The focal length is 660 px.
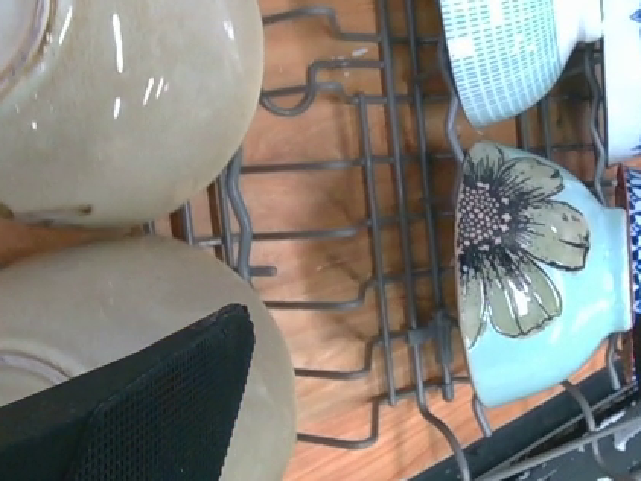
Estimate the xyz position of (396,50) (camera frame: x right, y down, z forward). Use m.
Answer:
(0.038, -0.093, 0.321)

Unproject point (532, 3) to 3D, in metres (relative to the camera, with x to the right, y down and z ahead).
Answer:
(0.080, -0.090, 0.238)

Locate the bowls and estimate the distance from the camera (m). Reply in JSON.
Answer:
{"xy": [28, 31], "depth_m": 0.165}

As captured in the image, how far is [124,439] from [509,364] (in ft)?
0.591

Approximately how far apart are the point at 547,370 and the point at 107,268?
0.537 ft

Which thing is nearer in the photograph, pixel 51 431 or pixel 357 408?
pixel 51 431

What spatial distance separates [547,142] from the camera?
0.359 m

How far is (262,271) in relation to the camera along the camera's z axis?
294mm

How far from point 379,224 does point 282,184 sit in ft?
0.172

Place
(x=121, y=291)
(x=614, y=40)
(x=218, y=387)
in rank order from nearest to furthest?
(x=218, y=387), (x=121, y=291), (x=614, y=40)

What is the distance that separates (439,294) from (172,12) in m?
0.200

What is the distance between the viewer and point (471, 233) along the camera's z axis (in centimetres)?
24.1

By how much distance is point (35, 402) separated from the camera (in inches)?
3.81

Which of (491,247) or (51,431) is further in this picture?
(491,247)

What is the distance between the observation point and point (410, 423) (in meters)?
0.330

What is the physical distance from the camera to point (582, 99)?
37.0 cm

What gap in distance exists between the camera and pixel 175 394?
113mm

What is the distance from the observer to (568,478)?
1.244 feet
